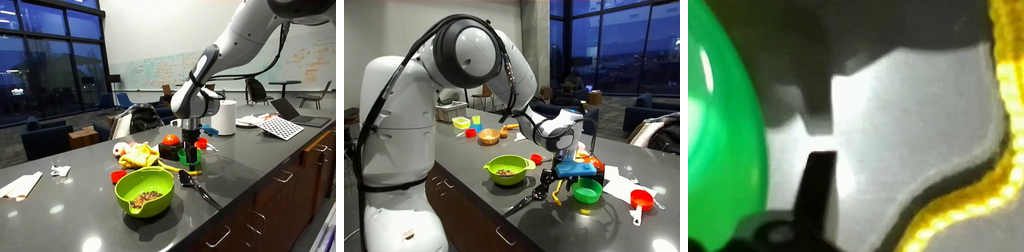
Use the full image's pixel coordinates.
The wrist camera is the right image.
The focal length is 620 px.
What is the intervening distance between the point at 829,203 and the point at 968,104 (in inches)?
2.71

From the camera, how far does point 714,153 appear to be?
6.46 inches

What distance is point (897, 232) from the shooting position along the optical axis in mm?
201

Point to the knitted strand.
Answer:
[1021, 142]

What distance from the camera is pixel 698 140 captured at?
0.540ft

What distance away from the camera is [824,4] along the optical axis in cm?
16.8

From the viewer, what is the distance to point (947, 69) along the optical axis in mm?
178

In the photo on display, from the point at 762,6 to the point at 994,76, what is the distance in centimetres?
6.9

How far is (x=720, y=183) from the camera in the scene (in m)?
0.162

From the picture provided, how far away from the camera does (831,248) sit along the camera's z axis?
11.2 cm

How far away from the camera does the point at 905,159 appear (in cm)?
19.0

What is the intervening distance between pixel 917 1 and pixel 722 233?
0.261 ft

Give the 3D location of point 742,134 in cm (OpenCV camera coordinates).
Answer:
(-2.7, 0.2, 15.1)

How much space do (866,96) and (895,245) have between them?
0.174 feet

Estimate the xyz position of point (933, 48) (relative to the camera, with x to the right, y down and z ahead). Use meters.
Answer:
(0.022, -0.022, 0.175)
